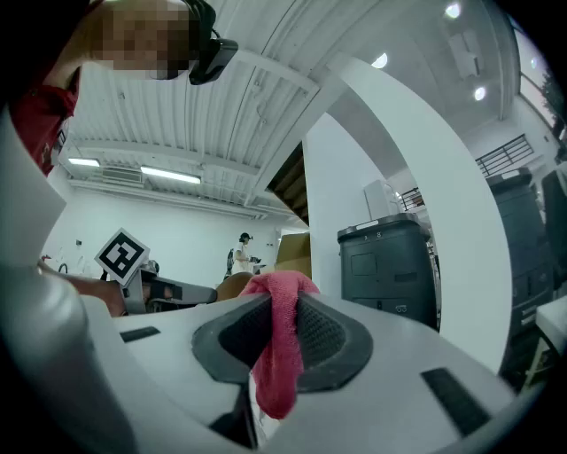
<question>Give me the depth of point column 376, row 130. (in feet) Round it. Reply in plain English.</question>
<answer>The depth is 8 ft.</answer>
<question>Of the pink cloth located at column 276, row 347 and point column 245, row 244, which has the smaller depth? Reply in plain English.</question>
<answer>Pretty sure it's the pink cloth located at column 276, row 347.</answer>
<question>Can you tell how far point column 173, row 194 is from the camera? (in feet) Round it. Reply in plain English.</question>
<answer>Point column 173, row 194 sits about 9 ft away.</answer>
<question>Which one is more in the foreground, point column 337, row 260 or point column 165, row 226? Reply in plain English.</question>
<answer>Point column 337, row 260.</answer>
